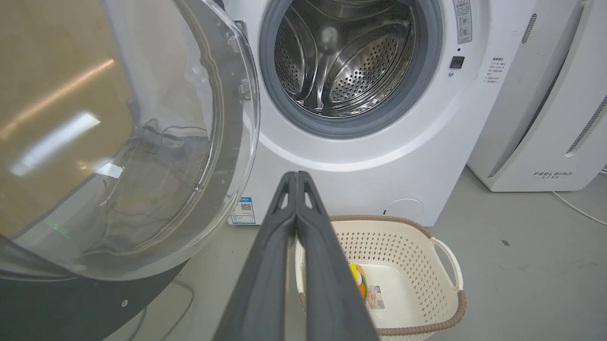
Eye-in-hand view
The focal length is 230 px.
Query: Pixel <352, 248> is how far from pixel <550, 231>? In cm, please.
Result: 65.9 centimeters.
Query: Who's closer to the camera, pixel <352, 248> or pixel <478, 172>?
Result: Pixel <352, 248>.
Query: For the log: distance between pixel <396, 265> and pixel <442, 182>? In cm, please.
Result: 24.1 centimeters.
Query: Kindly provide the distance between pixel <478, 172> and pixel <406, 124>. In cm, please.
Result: 60.9 centimeters.
